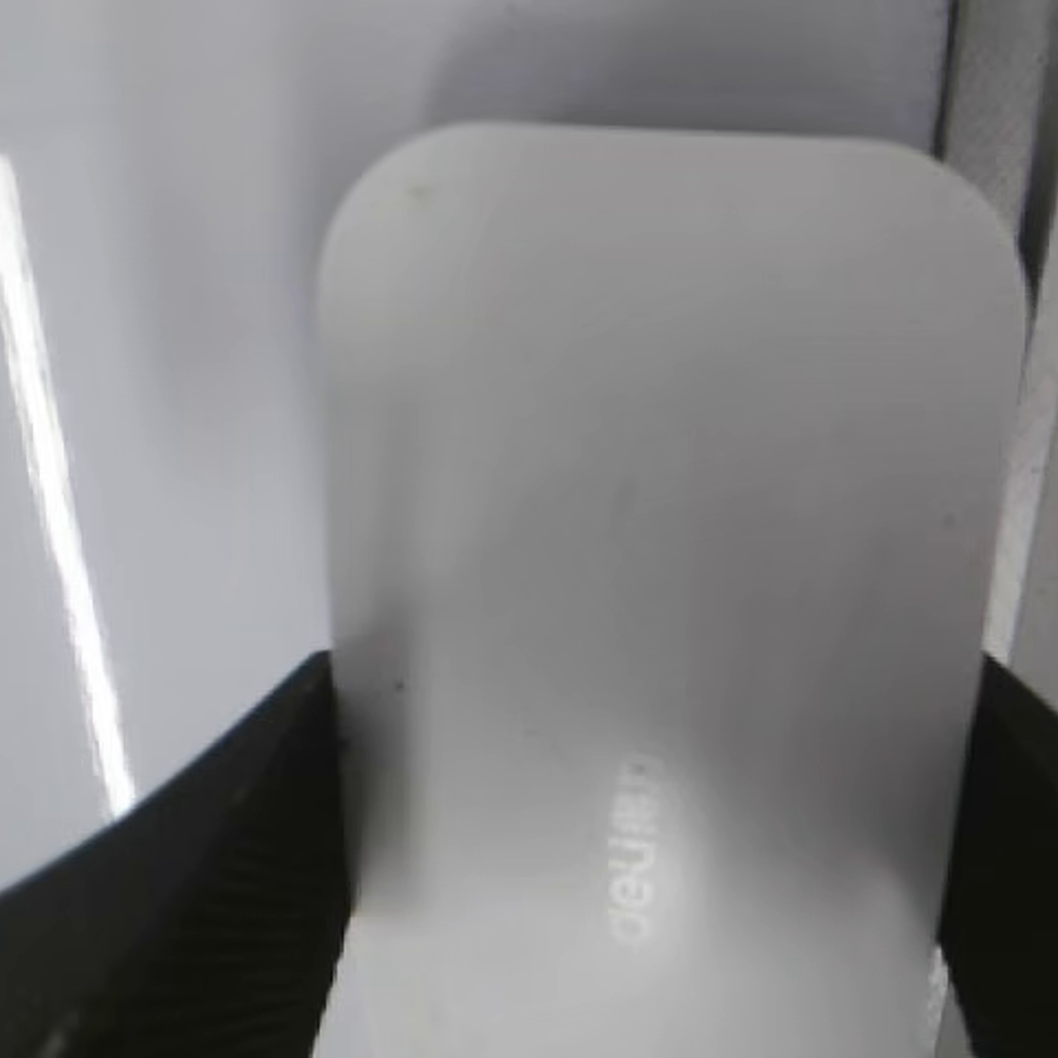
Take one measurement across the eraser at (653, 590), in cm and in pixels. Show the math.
Actual size ≈ 6.0 cm
Endpoints: (333, 590), (986, 590)
Size in pixels = 986 − 333 = 653 px
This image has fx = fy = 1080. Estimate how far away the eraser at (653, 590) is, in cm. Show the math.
Distance from the camera = focal length × actual size ÷ size in pixels = 1080 × 6.0 ÷ 653 = 9.9 cm
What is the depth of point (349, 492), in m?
0.100
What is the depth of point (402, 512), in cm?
10.0
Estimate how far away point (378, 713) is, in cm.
10.6
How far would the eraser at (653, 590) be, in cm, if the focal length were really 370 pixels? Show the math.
Distance from the camera = focal length × actual size ÷ size in pixels = 370 × 6.0 ÷ 653 = 3.4 cm
